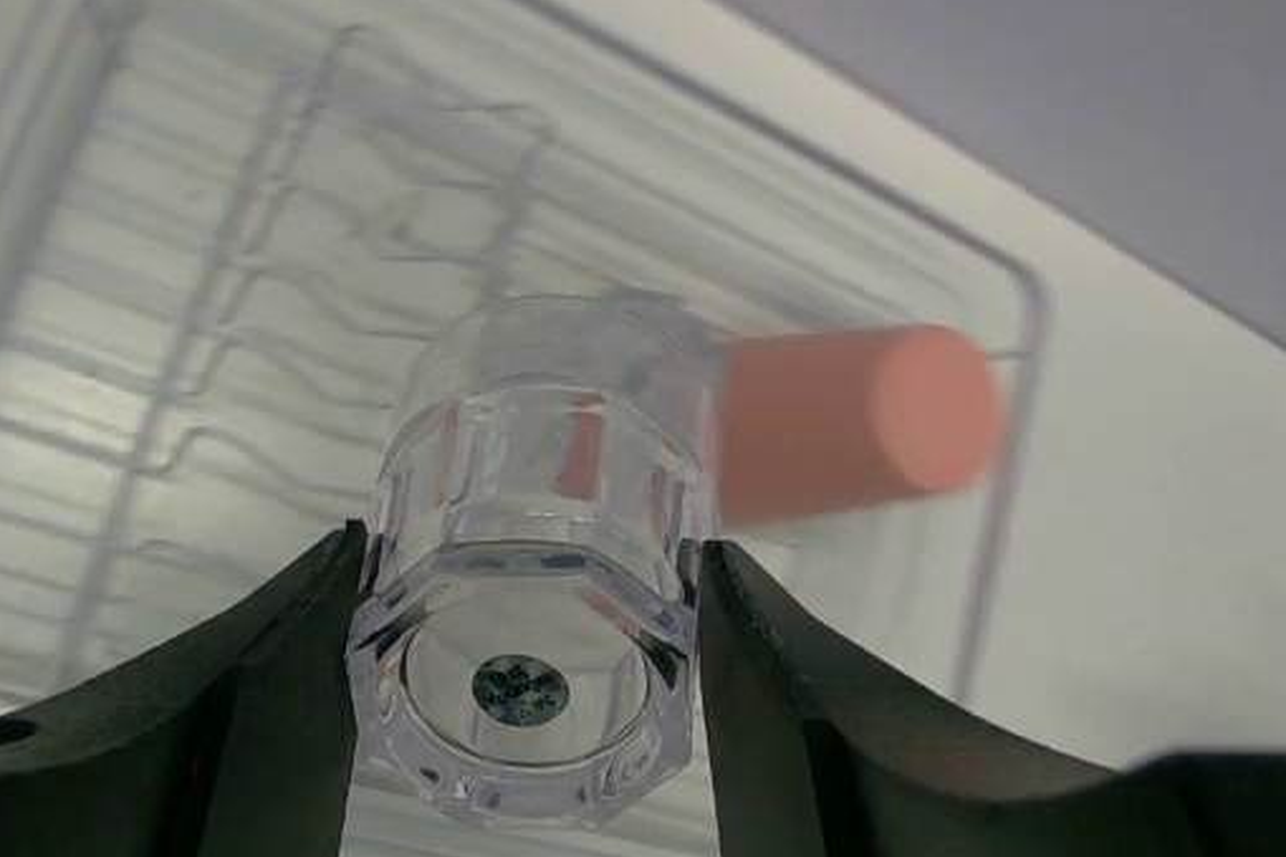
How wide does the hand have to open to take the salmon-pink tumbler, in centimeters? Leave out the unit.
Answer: 6.3
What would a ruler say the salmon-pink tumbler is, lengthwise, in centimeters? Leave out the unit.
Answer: 10.5
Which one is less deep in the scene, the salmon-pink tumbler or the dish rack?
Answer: salmon-pink tumbler
